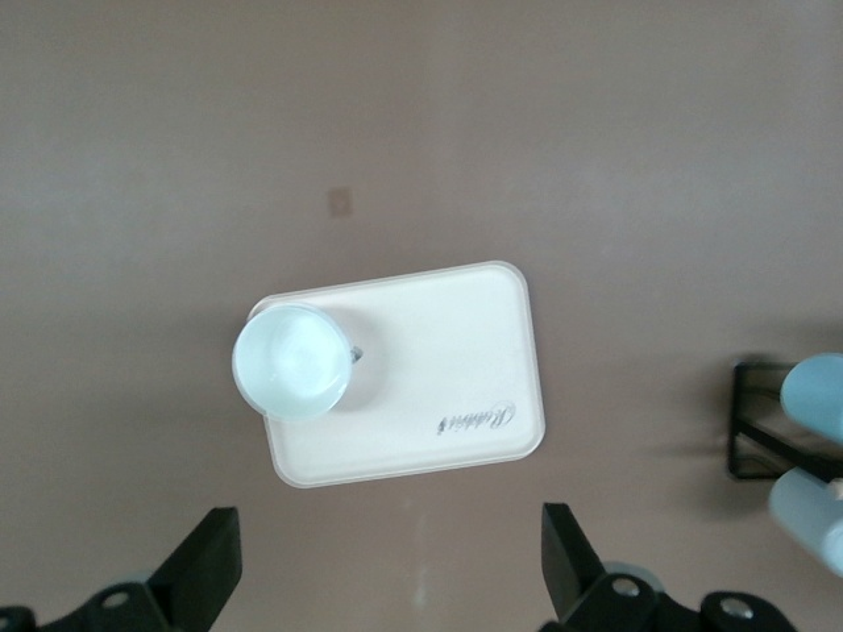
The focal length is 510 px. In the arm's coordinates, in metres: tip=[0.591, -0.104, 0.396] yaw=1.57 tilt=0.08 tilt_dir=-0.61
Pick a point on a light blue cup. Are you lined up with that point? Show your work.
Light blue cup: at (812, 389)
Where the gripper would land: (433, 322)
Gap right in the image ~ 0.333 m
Gap up in the image ~ -0.045 m
Image right, in the arm's axes = (cos(yaw), sin(yaw)) = (cos(1.57), sin(1.57)) = (0.001, 1.000)
Image up, in the arm's axes = (-sin(yaw), cos(yaw)) = (-1.000, 0.001)
Move = gap right * image right + gap up * image up = 0.333 * (0.001, 1.000) + (-0.045) * (-1.000, 0.001) = (0.045, 0.333) m
Target = tip + move = (0.591, -0.104) + (0.045, 0.333) = (0.636, 0.229) m
Distance to move = sqrt(0.045**2 + 0.333**2) = 0.336 m
Lined up (within 0.02 m)? 0.336 >= 0.02, so no
